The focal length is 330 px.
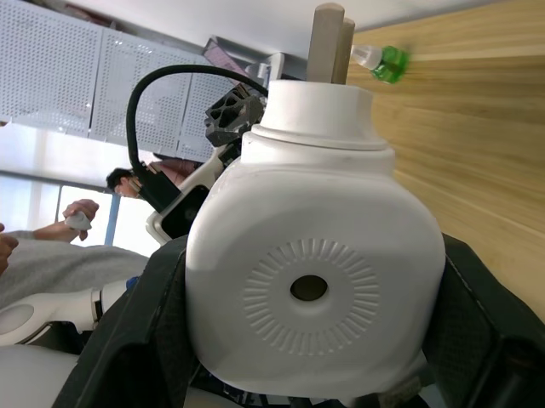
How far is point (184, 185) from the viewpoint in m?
0.244

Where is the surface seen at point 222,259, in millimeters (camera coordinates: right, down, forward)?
(-10, 12, 68)

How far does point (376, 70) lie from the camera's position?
0.427 m

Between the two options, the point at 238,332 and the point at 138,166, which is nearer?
the point at 238,332

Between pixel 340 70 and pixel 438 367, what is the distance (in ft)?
0.235

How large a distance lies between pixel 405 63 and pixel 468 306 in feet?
1.467

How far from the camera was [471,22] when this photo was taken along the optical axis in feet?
1.191

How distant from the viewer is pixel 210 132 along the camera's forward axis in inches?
9.41

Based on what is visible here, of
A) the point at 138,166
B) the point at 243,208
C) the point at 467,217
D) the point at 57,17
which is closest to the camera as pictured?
the point at 243,208

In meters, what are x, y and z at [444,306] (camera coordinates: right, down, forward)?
(0.038, 0.023, 0.073)

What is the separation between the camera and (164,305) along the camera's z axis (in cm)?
6.3

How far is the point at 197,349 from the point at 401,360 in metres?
0.048

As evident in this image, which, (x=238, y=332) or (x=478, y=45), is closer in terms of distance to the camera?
(x=238, y=332)

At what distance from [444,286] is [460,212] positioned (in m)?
0.301

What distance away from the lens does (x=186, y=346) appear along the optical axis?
7.5 centimetres

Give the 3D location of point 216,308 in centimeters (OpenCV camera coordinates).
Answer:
(-1.2, 2.3, 7.2)

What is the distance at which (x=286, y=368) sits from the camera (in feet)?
0.261

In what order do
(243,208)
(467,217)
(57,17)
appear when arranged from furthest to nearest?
(57,17), (467,217), (243,208)

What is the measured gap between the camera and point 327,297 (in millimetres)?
73

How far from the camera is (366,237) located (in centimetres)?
6.7

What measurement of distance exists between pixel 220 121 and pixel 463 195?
255 mm

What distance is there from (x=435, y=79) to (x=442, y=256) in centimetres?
39.9

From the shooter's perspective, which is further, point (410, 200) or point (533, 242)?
point (533, 242)
